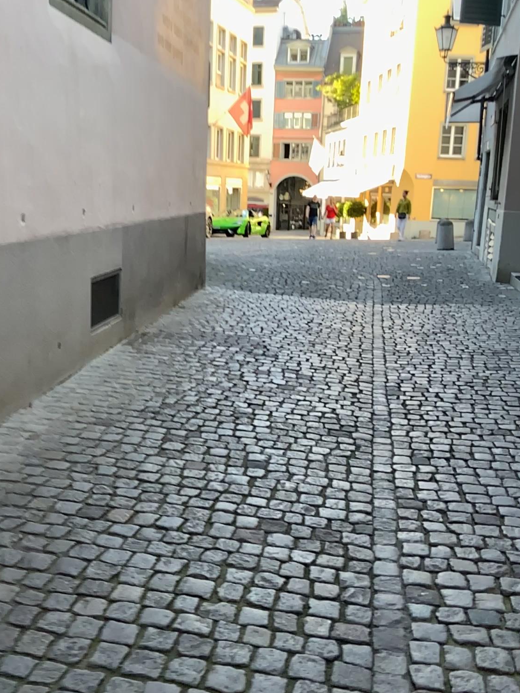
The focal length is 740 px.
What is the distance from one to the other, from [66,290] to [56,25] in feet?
5.02

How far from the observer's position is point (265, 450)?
3540mm

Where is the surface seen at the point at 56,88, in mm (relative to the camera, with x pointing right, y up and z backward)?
(-1149, 1455, -4148)

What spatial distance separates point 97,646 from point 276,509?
42.0 inches

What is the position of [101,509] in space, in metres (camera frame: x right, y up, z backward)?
(-0.59, -0.61, -2.77)

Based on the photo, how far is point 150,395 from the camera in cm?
427

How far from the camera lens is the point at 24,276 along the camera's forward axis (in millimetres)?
3867

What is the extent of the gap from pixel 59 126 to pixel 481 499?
303 centimetres

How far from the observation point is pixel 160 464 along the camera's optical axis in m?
3.27

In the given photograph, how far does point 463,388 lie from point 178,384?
1.82 m

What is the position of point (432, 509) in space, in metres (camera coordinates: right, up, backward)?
(0.69, -0.66, -2.98)

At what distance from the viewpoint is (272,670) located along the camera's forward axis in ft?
6.36

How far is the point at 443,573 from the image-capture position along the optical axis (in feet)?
8.15

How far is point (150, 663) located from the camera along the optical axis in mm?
1924

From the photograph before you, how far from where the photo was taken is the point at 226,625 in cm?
212

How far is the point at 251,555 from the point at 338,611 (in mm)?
407

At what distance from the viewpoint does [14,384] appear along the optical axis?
3787 mm

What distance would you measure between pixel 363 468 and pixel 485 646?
1362 millimetres
